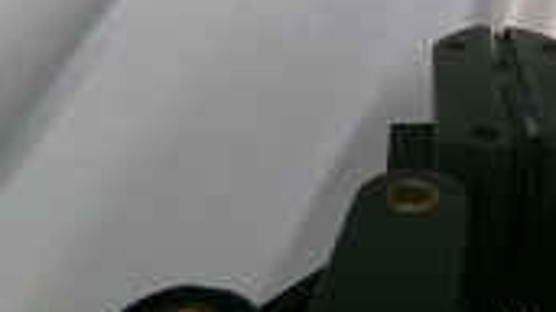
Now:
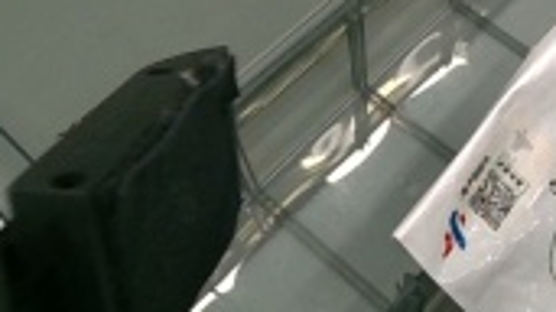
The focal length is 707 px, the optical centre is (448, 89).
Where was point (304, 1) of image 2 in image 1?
out of view
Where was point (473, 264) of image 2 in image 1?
out of view
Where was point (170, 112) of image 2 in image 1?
on the gripper
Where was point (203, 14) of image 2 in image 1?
out of view
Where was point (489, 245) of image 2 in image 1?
out of view
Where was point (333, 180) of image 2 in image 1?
out of view
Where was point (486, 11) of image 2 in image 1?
out of view
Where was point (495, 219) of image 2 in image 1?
out of view
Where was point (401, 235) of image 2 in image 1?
out of view
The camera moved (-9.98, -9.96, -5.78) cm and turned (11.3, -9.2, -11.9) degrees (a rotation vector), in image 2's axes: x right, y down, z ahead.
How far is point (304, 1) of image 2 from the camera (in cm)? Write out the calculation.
Same point in image 1: out of view, so can't triangulate
Depth ≈ 24.5 cm
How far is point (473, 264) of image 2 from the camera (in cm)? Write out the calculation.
Same point in image 1: out of view, so can't triangulate
Depth ≈ 16.6 cm
